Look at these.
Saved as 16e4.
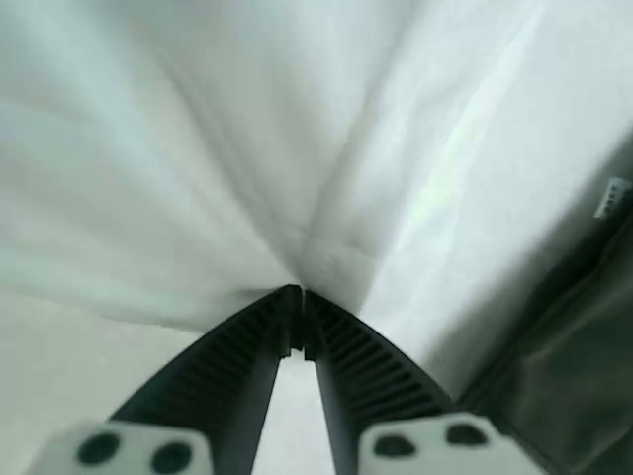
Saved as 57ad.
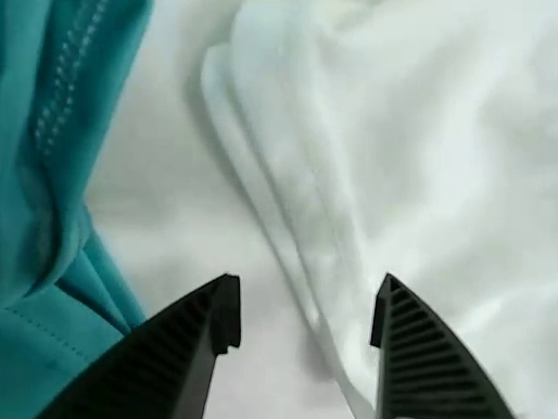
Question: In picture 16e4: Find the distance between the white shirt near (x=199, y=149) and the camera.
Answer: About 4.6 inches.

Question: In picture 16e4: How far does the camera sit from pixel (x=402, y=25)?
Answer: About 4.5 inches.

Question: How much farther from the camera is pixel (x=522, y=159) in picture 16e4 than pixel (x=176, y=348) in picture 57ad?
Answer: 1.1 inches.

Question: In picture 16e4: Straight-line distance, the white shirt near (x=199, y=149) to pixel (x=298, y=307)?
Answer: About 2.0 inches.

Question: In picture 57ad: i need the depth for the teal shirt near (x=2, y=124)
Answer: About 3.3 inches.

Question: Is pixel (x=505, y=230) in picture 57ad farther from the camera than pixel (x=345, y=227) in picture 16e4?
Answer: Yep.

